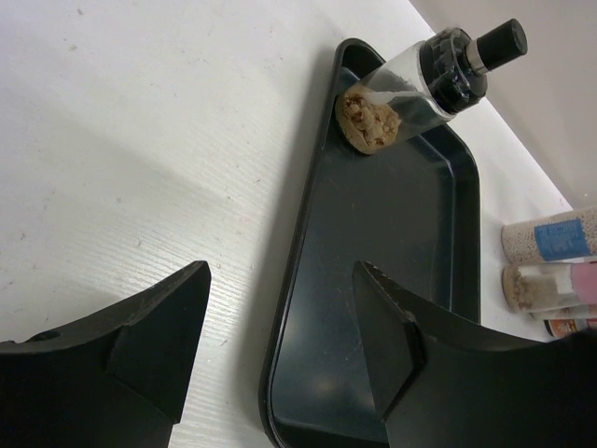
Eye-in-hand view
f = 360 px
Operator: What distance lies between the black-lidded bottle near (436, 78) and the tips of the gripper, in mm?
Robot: 190 mm
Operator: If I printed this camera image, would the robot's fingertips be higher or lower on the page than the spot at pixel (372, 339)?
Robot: higher
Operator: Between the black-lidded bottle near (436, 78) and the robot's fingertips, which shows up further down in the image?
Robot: the robot's fingertips
